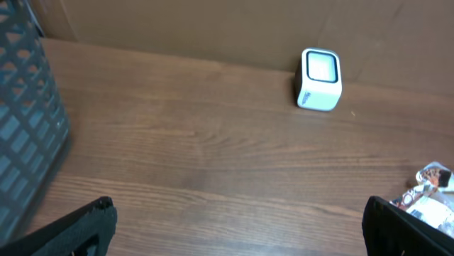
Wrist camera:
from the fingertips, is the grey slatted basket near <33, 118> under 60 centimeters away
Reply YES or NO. YES
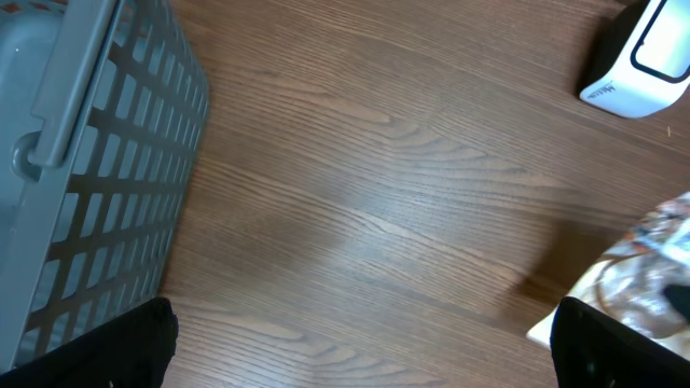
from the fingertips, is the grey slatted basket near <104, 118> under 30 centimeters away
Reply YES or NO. YES
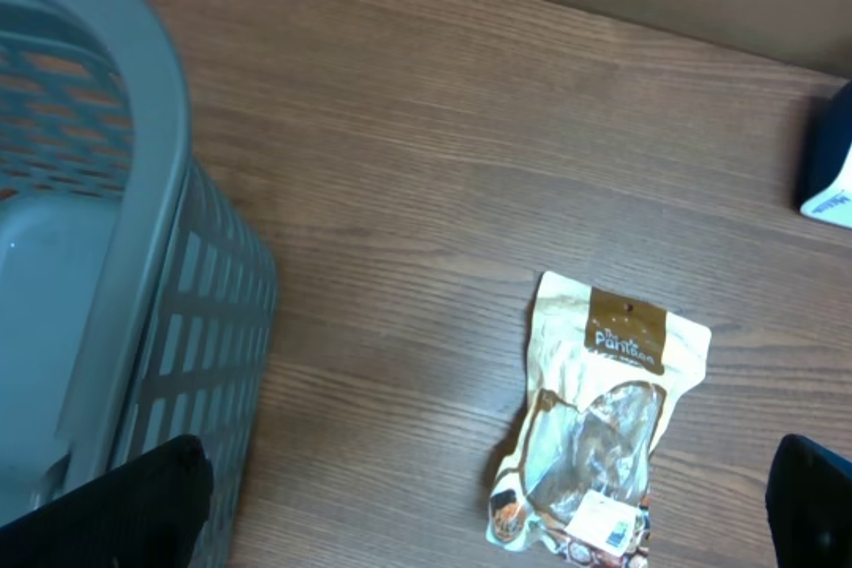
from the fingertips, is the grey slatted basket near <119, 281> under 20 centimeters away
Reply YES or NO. YES
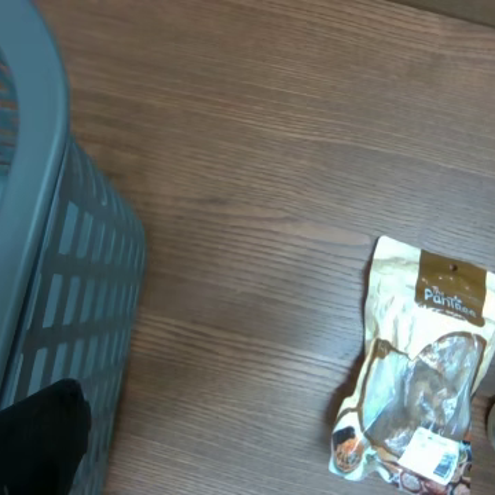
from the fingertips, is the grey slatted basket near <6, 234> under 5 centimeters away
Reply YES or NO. NO
